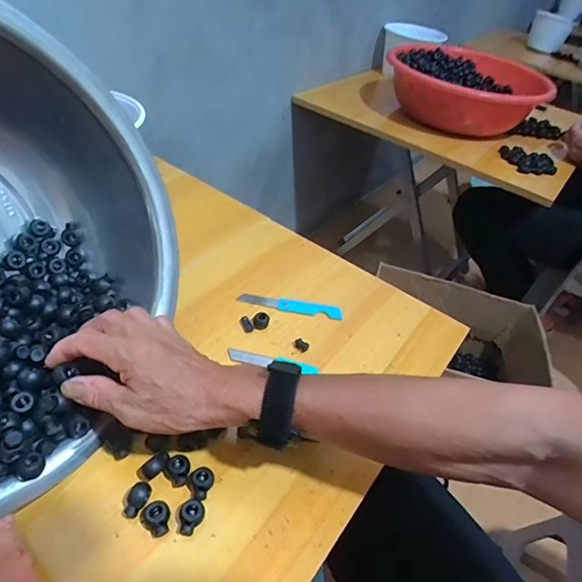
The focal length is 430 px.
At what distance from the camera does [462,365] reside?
1070 mm

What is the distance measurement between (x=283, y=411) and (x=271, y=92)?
0.830m

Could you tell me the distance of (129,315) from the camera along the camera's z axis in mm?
334

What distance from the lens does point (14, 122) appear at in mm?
340

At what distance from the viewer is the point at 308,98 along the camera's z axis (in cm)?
101.6

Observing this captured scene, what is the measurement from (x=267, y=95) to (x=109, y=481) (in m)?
0.834

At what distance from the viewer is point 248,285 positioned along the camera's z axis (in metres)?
0.504

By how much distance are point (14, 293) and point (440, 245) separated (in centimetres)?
141.4

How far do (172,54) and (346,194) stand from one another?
2.868 ft

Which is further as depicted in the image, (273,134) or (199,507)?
(273,134)

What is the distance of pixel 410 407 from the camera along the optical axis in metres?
0.261

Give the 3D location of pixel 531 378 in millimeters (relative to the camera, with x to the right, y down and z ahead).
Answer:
(572, 209, 1014)

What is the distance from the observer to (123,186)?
382 mm

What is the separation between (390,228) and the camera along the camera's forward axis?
1384 millimetres

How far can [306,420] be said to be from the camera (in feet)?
0.919

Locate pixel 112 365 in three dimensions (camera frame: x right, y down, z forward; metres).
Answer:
(-0.124, 0.051, 0.296)

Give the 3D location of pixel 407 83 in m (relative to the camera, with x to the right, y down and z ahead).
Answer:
(0.251, -0.446, 0.917)

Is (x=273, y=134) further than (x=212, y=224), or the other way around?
(x=273, y=134)

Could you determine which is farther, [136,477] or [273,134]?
[273,134]

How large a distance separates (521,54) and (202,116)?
1.630m

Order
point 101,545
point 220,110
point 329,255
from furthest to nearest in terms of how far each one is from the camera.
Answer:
point 220,110
point 329,255
point 101,545

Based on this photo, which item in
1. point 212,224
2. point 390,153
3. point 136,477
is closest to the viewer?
point 136,477

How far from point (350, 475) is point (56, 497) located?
0.223m
